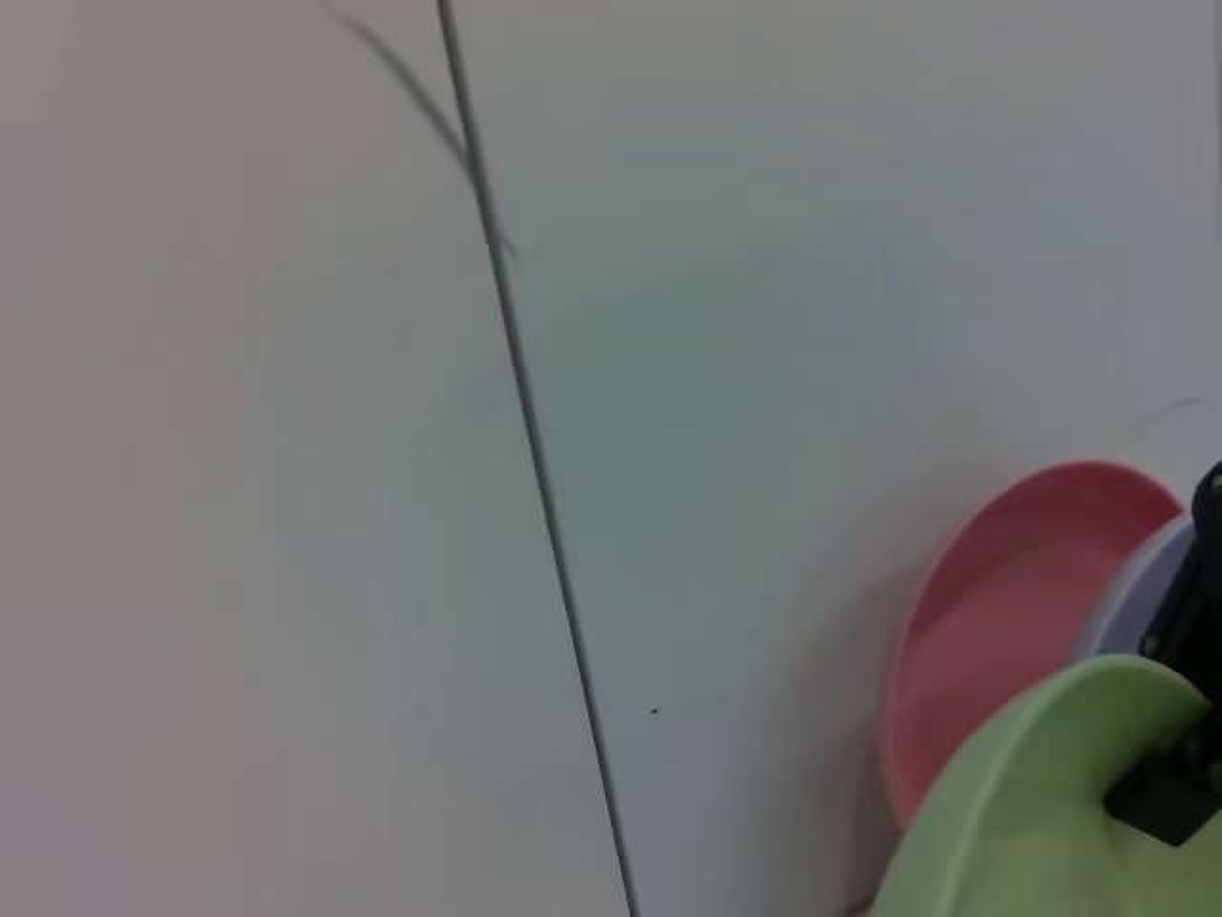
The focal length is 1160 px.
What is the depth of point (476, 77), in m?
0.381
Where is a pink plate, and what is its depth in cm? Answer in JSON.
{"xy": [1016, 581], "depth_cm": 50.7}
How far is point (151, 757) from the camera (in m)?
0.365
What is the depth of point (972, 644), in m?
0.495
